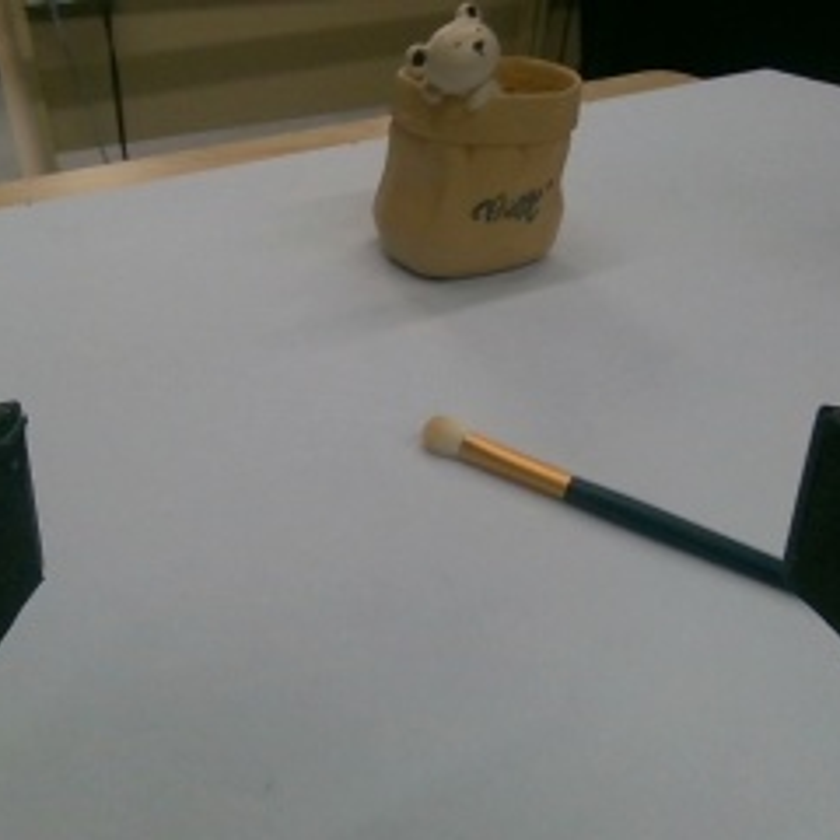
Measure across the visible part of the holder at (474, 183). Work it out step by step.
Physical size ≈ 7.4 cm
Edge pixels: (390, 129), (566, 159)
Apparent size = √((566 - 390)² + (159 - 129)²) = 179 px
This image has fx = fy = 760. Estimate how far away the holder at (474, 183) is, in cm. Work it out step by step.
Depth = focal length × physical size / apparent size = 760 × 7.4 / 179 = 31.4 cm
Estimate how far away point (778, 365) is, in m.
0.282
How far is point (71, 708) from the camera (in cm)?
17.2
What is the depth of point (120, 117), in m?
1.497
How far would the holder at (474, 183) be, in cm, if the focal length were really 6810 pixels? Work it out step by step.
Depth = focal length × physical size / apparent size = 6810 × 7.4 / 179 = 281.5 cm
